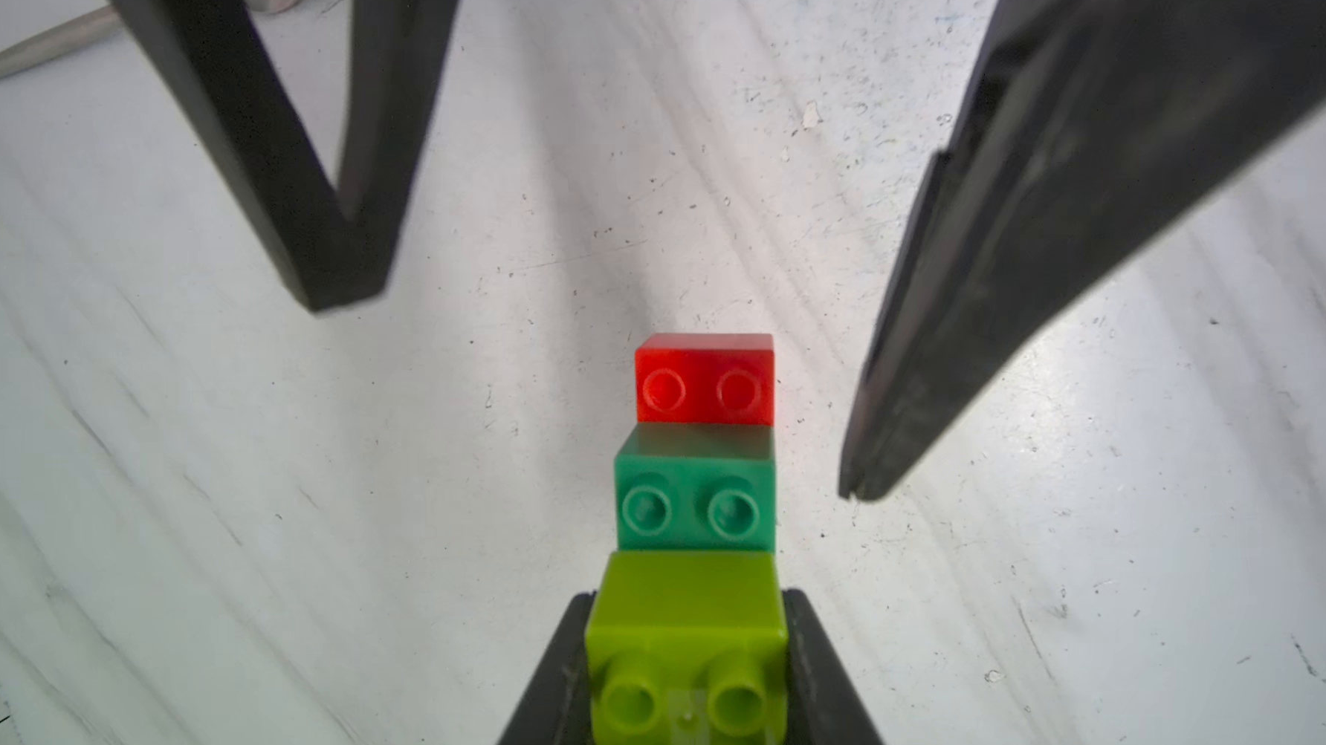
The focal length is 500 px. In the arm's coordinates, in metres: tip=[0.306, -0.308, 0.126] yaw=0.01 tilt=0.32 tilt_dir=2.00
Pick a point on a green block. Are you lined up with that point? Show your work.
Green block: pixel (695, 507)
Where the gripper would land: (689, 613)
Offset right in the picture ≈ 0.002 m
Offset up in the picture ≈ 0.024 m
Picture right, in the arm's axes = (cos(yaw), sin(yaw)) = (cos(0.01), sin(0.01)) = (1.000, 0.010)
Picture up, in the arm's axes = (-sin(yaw), cos(yaw)) = (-0.010, 1.000)
Move = offset right · picture right + offset up · picture up = 0.002 · (1.000, 0.010) + 0.024 · (-0.010, 1.000) = (0.002, 0.024) m
Target = tip + move = (0.306, -0.308) + (0.002, 0.024) = (0.308, -0.284) m
Distance to move = √(0.002² + 0.024²) = 0.024 m
Lined up (within 0.02 m)? 0.024 ≥ 0.02, so no
